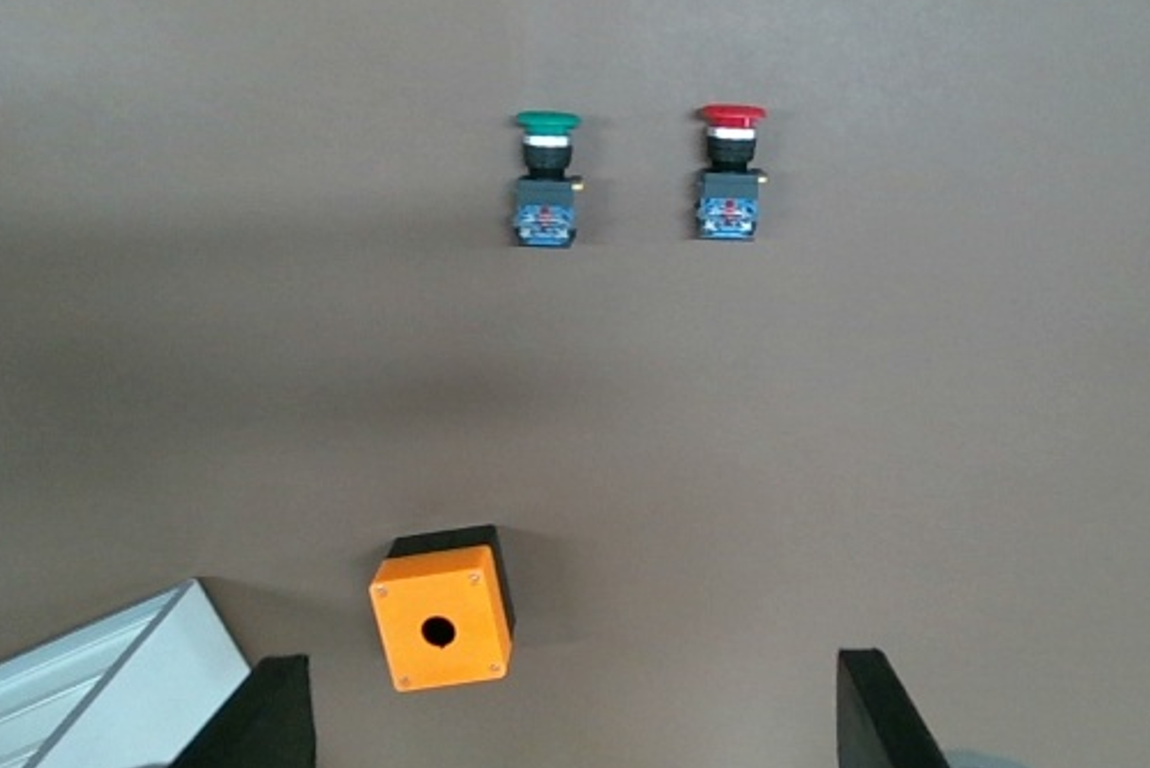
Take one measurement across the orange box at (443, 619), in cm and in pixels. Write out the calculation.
Real size ≈ 9.8 cm
Opposite edges: (431, 533), (453, 684)
Size in pixels = √((453 - 431)² + (684 - 533)²) = 153 px
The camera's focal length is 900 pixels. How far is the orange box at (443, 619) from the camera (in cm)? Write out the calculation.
Distance = focal length × real size / size in pixels = 900 × 9.8 / 153 = 57.6 cm
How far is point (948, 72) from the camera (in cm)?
54.0
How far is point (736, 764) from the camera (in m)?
0.664
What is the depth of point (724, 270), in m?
0.569
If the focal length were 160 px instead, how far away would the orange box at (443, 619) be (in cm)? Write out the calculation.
Distance = focal length × real size / size in pixels = 160 × 9.8 / 153 = 10.2 cm
